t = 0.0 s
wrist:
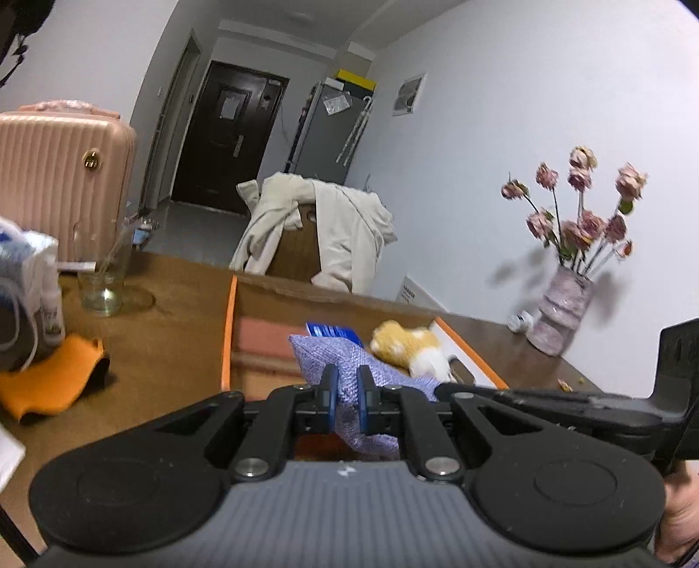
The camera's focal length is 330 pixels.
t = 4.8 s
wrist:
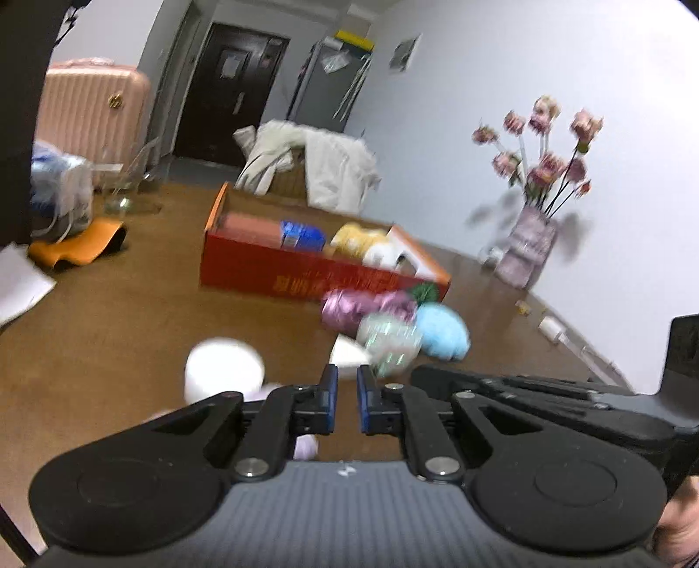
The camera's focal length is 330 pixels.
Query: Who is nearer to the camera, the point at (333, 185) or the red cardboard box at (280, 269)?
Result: red cardboard box at (280, 269)
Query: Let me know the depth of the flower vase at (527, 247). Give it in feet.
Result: 2.7
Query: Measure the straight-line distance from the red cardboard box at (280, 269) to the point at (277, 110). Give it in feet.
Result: 14.8
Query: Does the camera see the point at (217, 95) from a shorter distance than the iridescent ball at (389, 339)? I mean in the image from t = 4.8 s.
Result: no
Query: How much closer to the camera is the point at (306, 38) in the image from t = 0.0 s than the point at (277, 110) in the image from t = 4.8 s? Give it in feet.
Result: 2.3
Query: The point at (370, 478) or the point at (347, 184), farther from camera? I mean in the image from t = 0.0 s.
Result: point at (347, 184)
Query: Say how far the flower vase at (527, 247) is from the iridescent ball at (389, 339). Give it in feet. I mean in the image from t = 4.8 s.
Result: 2.4
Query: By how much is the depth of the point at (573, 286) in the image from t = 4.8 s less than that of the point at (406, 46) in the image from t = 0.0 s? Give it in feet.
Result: 4.8
